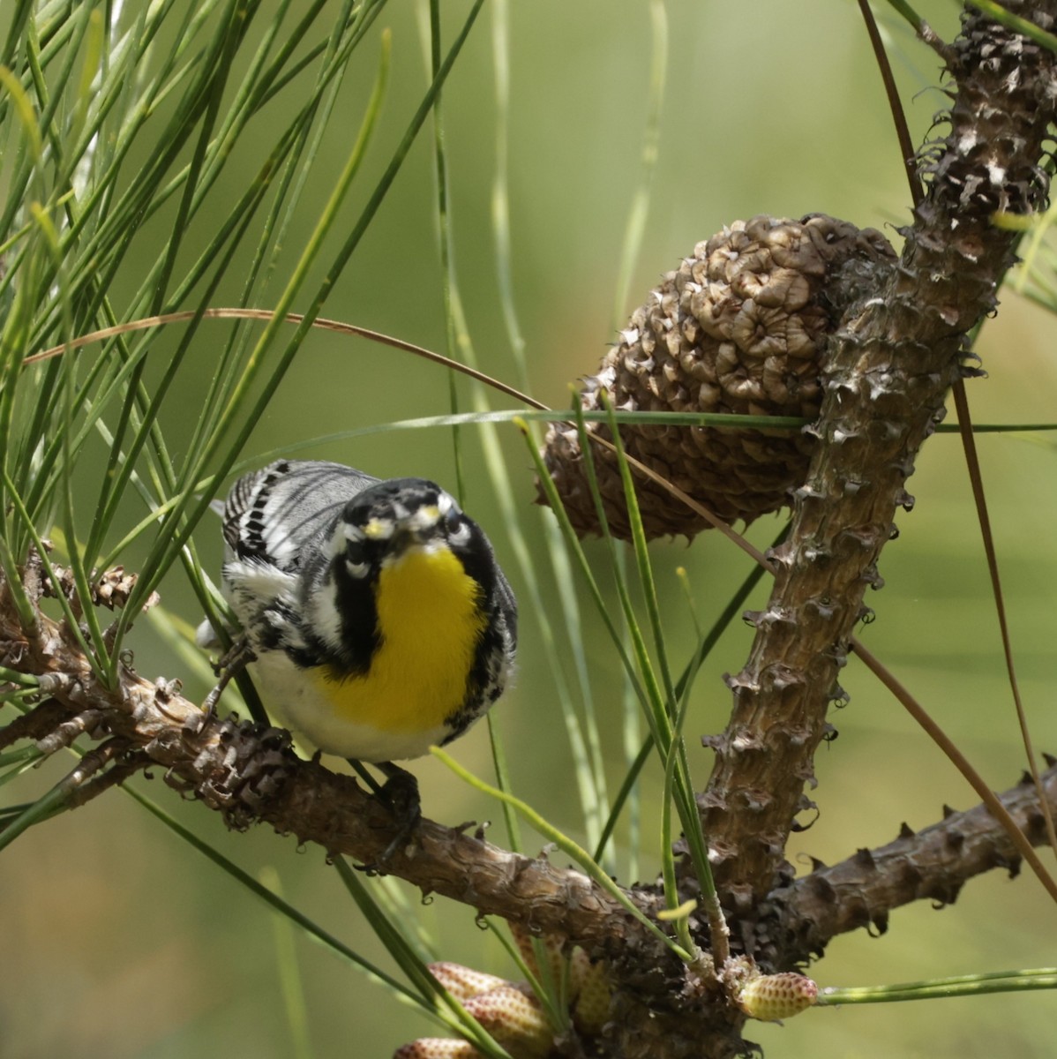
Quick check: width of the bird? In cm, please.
5
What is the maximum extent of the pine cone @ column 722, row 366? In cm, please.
6
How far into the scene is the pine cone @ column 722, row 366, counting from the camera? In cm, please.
28
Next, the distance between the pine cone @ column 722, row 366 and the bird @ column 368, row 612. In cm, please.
8
